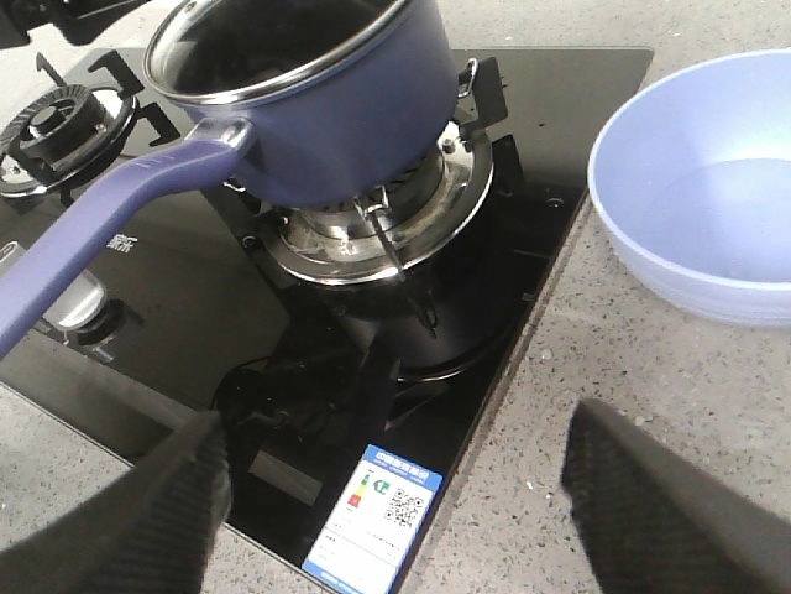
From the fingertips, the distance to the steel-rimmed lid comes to 32.3 centimetres.
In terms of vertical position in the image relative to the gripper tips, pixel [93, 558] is further down.
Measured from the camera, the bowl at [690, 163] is 34.2 centimetres away.
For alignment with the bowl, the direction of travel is right.
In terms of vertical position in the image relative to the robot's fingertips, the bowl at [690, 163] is further up.
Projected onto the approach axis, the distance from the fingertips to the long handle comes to 19.7 centimetres.
